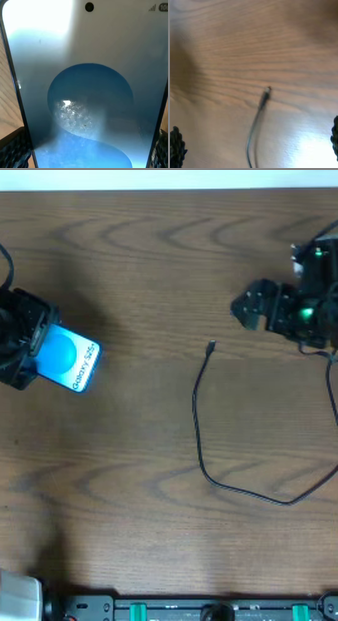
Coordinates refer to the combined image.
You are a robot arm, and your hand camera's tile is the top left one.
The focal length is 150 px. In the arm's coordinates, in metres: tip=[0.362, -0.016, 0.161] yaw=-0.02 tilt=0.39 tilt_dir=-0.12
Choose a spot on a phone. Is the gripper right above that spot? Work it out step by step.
Phone: pixel (92, 70)
Going straight down, the gripper lands at: (91, 138)
Offset right in the picture ~ -0.001 m
Offset up in the picture ~ 0.047 m
Picture right, in the arm's axes = (cos(yaw), sin(yaw)) = (cos(-0.02), sin(-0.02)) = (1.000, -0.020)
Picture up, in the arm's axes = (-sin(yaw), cos(yaw)) = (0.020, 1.000)
Move = offset right * picture right + offset up * picture up = -0.001 * (1.000, -0.020) + 0.047 * (0.020, 1.000) = (0.000, 0.047) m
New position = tip + move = (0.362, -0.016) + (0.000, 0.047) = (0.362, 0.031) m
Length of the move = sqrt(0.000**2 + 0.047**2) = 0.047 m
Lined up (within 0.02 m)? 0.047 >= 0.02, so no
